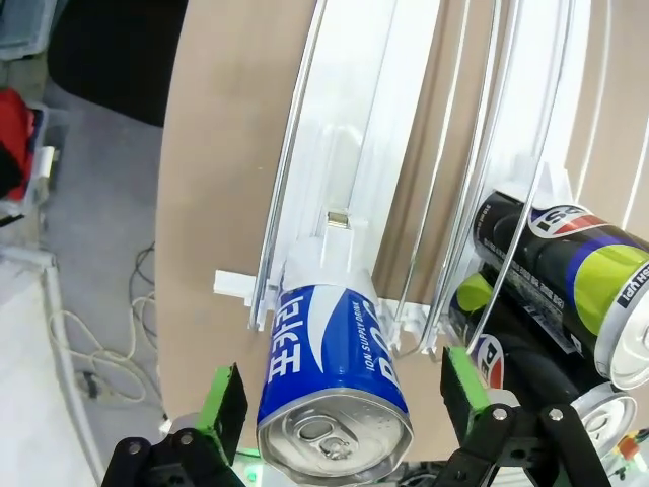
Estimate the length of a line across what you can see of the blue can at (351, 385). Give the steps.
Physical span ≈ 4.5 cm
Edge pixels: (265, 385), (399, 385)
Span in the image = 399 - 265 = 134 px
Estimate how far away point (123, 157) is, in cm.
105.3
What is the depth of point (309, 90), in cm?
19.8
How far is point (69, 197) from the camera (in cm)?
108.3
